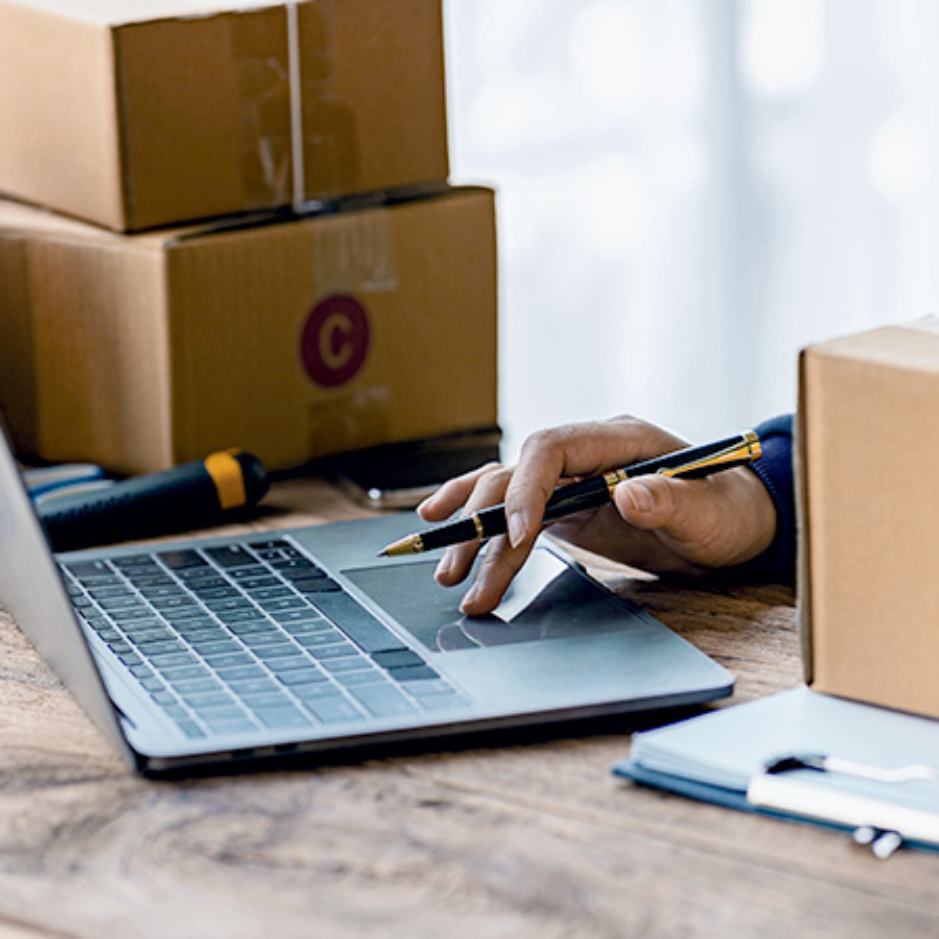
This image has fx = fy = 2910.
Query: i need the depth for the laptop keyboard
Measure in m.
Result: 0.931 metres
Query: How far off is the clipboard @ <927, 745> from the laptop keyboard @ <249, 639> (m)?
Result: 0.232 metres
